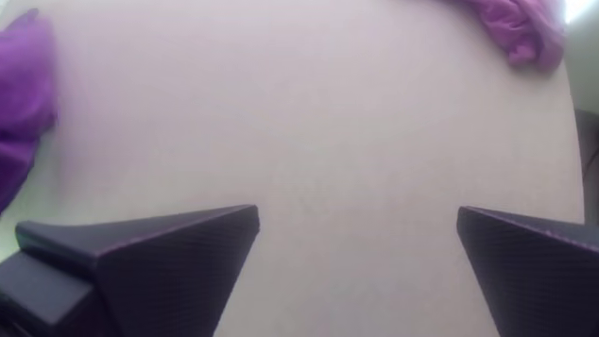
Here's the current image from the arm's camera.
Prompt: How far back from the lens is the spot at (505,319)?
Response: The depth is 6.9 centimetres.

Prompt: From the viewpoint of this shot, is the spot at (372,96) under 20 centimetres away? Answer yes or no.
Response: no

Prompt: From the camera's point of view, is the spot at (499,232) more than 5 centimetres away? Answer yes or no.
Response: yes

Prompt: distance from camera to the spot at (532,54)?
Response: Somewhere near 28.6 centimetres.

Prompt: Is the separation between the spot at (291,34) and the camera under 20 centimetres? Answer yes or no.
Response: no

